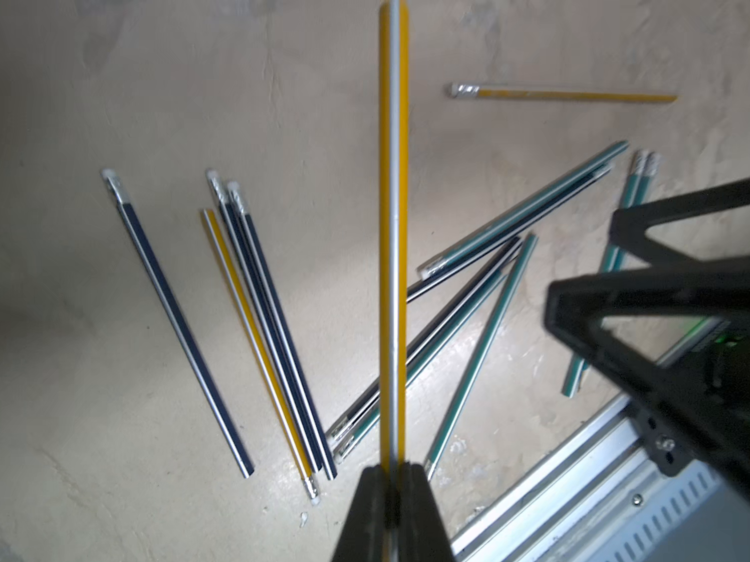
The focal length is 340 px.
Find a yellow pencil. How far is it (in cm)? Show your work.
Pixel: (226, 261)
Endpoints: (205, 209), (317, 502)
Apparent size = sqrt((317 - 205)**2 + (502 - 209)**2) = 314 px
True size ~ 18.4 cm
Distance = focal length * true size / apparent size = 340 * 18.4 / 314 = 19.9 cm
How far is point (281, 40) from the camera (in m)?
0.197
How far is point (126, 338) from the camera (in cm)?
19.1
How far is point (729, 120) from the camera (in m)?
0.279
